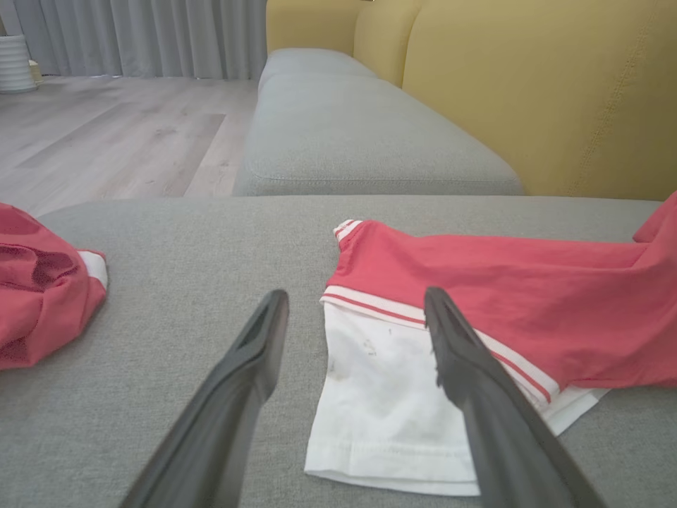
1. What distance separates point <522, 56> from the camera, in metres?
0.744 m
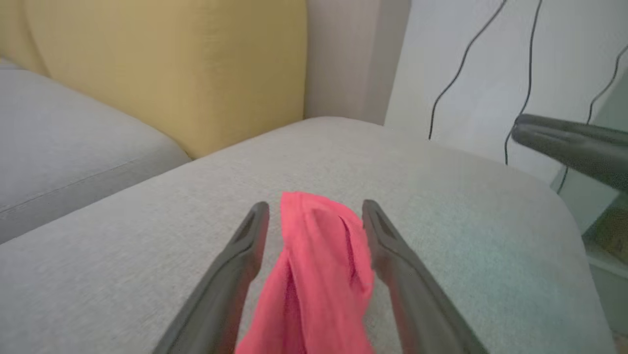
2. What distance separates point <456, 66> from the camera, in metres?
0.621 m
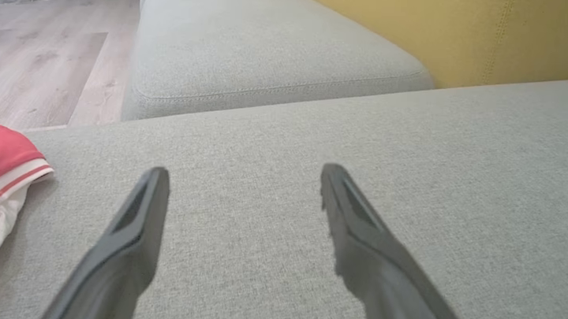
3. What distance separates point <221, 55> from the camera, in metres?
0.687 m
